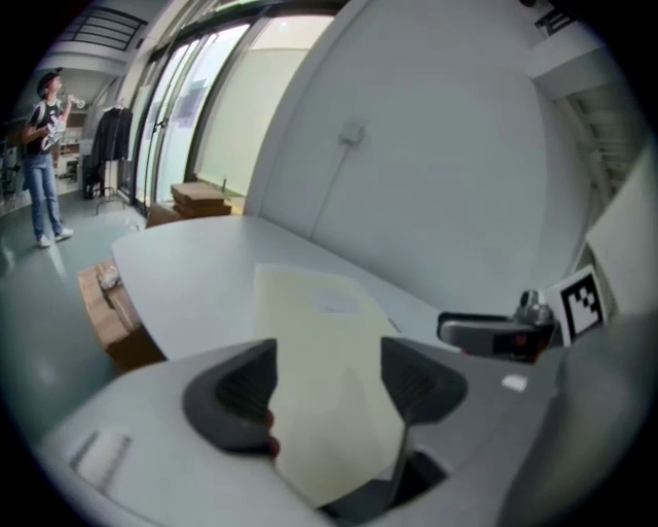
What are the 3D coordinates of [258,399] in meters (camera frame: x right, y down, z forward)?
(-0.036, 0.071, 0.060)

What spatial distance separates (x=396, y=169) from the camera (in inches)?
21.55

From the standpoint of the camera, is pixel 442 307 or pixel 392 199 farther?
pixel 442 307

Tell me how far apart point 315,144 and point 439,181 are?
54.8cm

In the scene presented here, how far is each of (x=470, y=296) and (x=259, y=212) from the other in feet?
3.900

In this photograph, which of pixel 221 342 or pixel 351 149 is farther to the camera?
pixel 351 149

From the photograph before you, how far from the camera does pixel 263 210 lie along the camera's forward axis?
0.703m

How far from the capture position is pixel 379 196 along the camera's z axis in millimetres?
598

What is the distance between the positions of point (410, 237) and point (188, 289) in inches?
29.61

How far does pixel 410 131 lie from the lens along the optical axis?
476mm

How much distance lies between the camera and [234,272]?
0.323m

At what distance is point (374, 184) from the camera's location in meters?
0.586

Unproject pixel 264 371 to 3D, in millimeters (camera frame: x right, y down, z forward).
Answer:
(-35, 58, 70)

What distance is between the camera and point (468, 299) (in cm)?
66.5

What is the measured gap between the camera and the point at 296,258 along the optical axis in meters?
0.497

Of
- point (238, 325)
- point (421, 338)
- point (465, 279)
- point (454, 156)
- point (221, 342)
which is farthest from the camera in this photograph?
point (465, 279)

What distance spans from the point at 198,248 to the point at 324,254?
0.426 metres
